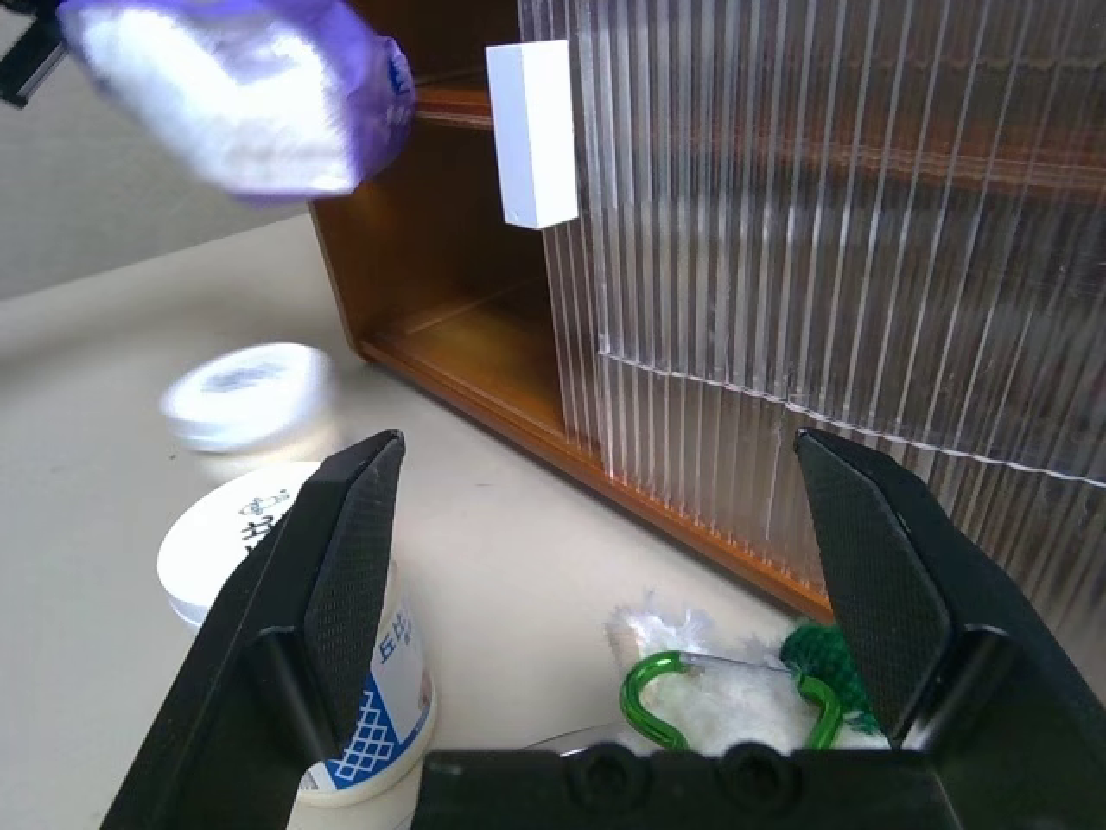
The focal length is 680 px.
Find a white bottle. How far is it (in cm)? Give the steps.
Position in the image: (247, 410)
Edge pixels: (172, 428), (332, 393)
Span in the image = √((332 - 172)² + (428 - 393)²) = 164 px
Actual span ≈ 5.4 cm
Depth = focal length × actual span / span in the image = 680 × 5.4 / 164 = 22.4 cm
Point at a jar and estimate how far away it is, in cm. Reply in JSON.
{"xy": [225, 526], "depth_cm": 17.3}
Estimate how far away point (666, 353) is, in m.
0.230
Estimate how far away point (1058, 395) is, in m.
0.147
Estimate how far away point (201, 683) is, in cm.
6.3
